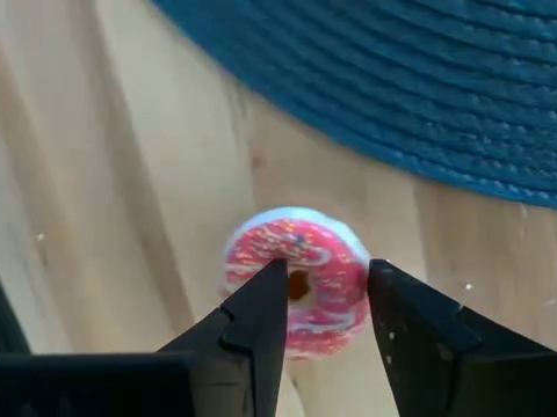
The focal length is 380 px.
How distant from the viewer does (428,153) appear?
101mm

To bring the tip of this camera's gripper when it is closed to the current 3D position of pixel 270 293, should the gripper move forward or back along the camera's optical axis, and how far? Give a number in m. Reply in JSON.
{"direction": "back", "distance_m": 0.027}

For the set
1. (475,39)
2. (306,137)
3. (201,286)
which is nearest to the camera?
(475,39)

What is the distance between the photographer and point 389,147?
0.10 meters

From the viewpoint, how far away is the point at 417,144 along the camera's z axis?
102 millimetres

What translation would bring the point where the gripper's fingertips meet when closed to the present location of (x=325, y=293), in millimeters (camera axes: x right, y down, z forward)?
(-2, 5, -3)

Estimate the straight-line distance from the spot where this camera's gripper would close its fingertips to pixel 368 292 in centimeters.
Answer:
1.3

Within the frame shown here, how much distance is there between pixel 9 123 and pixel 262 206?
10.6cm

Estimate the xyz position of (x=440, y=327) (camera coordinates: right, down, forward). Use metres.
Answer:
(0.028, 0.021, 0.065)

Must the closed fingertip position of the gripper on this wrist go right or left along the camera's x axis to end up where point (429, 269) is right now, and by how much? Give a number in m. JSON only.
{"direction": "right", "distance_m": 0.031}

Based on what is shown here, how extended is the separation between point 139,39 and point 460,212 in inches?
4.36

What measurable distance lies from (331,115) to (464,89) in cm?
3.5

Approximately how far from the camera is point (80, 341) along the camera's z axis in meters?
0.17

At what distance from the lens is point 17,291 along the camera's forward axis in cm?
17.4

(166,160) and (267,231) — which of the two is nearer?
(267,231)

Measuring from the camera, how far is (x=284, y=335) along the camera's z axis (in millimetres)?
94

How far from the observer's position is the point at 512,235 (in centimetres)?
10.2

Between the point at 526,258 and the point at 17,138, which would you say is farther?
the point at 17,138

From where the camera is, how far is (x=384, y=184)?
10.9 cm

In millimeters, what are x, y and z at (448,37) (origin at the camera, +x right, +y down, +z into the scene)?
(42, -43, 92)

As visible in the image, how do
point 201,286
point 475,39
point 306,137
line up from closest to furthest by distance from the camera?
1. point 475,39
2. point 306,137
3. point 201,286

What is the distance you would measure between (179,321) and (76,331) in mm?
56

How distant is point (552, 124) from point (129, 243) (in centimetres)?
14.1

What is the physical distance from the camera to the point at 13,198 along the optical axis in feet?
0.52

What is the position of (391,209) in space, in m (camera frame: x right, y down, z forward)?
(0.034, 0.000, 0.110)

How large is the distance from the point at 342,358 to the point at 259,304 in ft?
0.23

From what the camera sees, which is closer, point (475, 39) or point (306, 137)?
point (475, 39)
